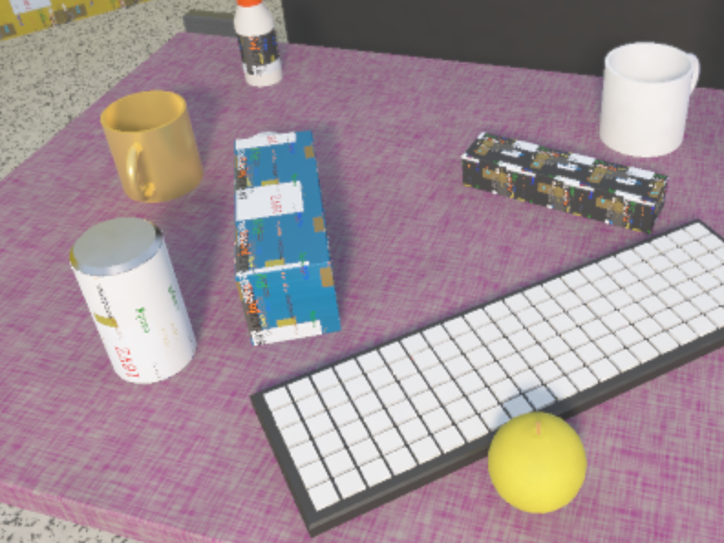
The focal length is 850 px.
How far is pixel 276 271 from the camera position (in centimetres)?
67.2

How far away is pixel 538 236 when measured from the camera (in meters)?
0.789

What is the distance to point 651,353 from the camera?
2.112 feet

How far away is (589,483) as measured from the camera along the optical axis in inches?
23.03

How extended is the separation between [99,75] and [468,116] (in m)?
1.997

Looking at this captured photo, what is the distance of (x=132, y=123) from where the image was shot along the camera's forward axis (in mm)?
911

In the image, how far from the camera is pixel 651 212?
2.487 feet

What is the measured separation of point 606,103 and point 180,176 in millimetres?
445

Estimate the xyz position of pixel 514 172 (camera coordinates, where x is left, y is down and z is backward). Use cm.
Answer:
(-14.8, -9.6, -81.5)

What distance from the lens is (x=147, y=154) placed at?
2.798ft

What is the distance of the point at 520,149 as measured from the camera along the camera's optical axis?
836mm

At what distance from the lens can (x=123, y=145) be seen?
0.849 m

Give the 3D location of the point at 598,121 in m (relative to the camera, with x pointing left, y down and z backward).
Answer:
(-0.264, -0.168, -0.929)

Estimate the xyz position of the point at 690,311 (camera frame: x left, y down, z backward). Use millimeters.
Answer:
(-266, 33, -672)
